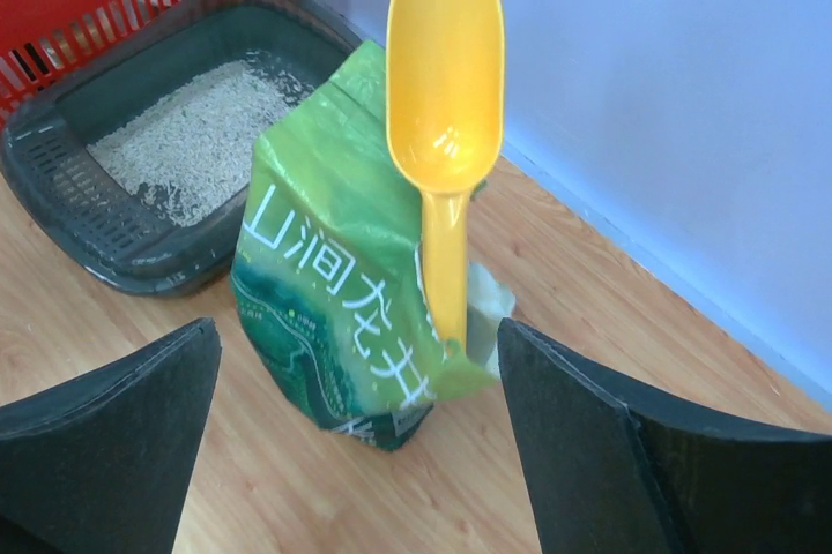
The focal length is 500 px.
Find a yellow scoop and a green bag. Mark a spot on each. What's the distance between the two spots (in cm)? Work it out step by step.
Yellow scoop: at (444, 49), depth ≈ 25.6 cm
Green bag: at (334, 317), depth ≈ 33.0 cm
Difference across the image ≈ 15.8 cm
Depth difference = 33.0 - 25.6 = 7.4 cm
Total distance = √(difference across the image² + depth difference²) = √(15.8² + 7.4²) = 17.4 cm
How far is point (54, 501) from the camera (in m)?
0.070
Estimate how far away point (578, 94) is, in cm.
51.0
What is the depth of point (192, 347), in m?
0.127
